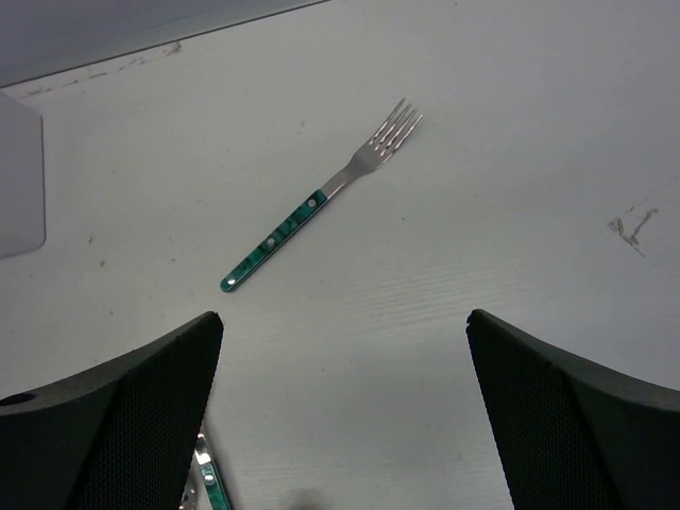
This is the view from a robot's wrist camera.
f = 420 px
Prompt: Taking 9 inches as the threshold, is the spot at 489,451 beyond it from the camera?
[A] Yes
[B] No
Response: [A] Yes

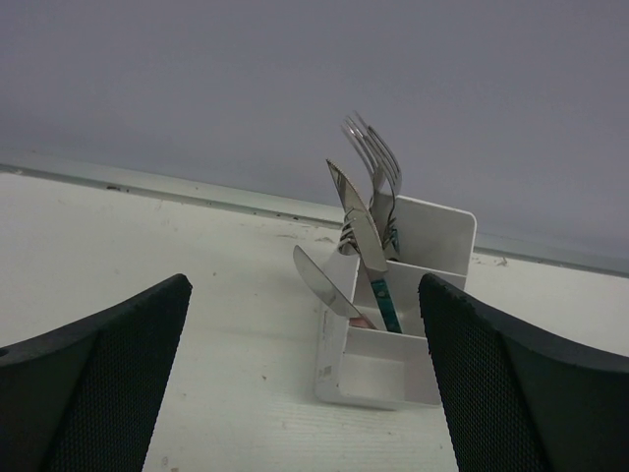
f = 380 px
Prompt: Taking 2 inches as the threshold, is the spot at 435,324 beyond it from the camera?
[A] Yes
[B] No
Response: [A] Yes

